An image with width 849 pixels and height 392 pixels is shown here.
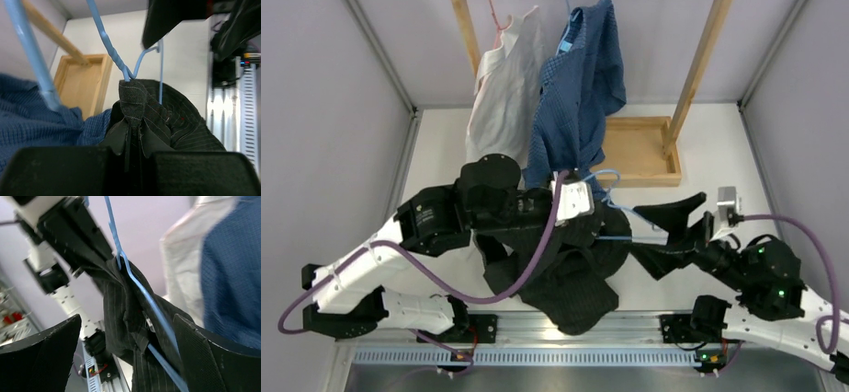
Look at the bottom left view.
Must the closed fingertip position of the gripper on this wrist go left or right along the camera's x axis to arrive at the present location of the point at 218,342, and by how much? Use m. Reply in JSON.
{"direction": "right", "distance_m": 0.046}

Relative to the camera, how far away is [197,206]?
1.400ft

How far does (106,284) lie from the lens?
0.825 ft

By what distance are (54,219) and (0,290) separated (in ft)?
2.209

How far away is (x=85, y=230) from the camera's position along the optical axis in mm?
198

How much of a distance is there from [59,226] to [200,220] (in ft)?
1.315

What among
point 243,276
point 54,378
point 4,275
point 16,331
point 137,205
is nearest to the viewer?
point 54,378

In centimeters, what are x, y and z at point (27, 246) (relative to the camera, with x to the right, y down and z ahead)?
(-43.8, -21.0, 67.2)

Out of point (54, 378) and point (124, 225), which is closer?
point (54, 378)

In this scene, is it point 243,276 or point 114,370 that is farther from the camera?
point 114,370

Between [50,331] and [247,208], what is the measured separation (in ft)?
1.331

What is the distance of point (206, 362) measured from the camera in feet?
0.201

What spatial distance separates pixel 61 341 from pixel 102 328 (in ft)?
2.558

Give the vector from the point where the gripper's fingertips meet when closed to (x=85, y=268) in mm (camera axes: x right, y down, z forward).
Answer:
(-63, -61, 90)

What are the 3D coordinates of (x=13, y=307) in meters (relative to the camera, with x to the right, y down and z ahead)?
(-0.532, 0.054, 0.717)

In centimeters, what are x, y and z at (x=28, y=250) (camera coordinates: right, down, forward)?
(-43.7, -19.4, 67.7)

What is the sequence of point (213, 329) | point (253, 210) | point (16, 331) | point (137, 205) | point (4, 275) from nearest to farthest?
point (253, 210) < point (213, 329) < point (4, 275) < point (137, 205) < point (16, 331)

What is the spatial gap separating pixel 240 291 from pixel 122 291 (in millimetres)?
325

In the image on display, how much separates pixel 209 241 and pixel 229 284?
12.1 cm

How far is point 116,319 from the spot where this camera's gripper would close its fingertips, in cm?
12.4

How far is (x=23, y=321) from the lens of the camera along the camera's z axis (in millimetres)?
1185

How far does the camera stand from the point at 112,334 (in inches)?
11.74

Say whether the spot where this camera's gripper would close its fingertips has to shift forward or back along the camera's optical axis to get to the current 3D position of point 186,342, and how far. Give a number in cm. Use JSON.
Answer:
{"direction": "back", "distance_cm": 6.4}

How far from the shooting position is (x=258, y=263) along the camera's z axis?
0.348 m

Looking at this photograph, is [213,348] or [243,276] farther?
[243,276]

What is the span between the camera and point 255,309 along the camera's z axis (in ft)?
1.348

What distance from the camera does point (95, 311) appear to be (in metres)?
0.888
